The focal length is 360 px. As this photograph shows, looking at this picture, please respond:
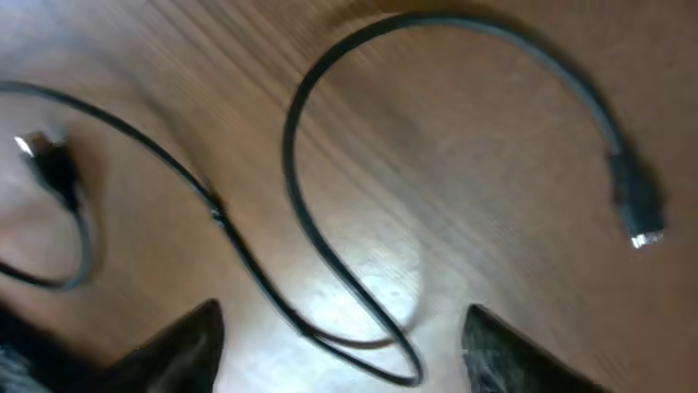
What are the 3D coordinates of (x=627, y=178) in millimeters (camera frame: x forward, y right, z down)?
(158, 127, -7)

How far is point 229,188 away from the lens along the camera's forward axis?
0.209m

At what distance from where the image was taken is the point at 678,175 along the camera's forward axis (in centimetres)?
15.4

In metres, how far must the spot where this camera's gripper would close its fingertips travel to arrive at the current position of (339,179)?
0.105

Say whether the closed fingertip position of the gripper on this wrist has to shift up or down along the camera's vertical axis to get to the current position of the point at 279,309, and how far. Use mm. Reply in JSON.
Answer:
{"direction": "down", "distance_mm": 43}

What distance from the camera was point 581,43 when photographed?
0.143 meters

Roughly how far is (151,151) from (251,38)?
9.5 cm

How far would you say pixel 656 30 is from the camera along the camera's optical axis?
13.6 centimetres

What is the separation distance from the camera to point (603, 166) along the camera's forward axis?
0.524 feet

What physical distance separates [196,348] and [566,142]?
0.166 meters

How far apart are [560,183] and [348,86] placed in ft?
0.364

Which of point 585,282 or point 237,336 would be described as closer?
point 585,282

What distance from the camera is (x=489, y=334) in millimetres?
79

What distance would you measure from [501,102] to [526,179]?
0.131 feet

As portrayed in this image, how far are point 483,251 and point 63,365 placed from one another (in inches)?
14.83

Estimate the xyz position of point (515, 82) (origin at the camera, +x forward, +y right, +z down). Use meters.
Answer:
(0.154, 0.074, -0.049)

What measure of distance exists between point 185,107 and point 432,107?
13.2cm

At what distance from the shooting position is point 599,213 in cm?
16.8

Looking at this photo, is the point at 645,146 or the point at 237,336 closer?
the point at 645,146

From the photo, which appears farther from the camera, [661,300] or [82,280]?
[82,280]

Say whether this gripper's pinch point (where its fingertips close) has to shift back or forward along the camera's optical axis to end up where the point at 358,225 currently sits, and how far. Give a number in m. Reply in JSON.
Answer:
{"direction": "forward", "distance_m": 0.105}

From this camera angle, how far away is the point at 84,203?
24.0cm

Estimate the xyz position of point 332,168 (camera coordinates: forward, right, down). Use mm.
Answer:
(190, -8, -14)

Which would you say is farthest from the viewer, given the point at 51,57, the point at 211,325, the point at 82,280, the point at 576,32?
the point at 82,280

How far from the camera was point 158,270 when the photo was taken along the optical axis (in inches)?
9.85

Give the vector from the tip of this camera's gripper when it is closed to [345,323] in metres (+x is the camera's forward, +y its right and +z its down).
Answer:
(0.137, 0.000, 0.049)

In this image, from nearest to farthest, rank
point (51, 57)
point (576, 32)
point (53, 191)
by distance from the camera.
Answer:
point (576, 32), point (51, 57), point (53, 191)
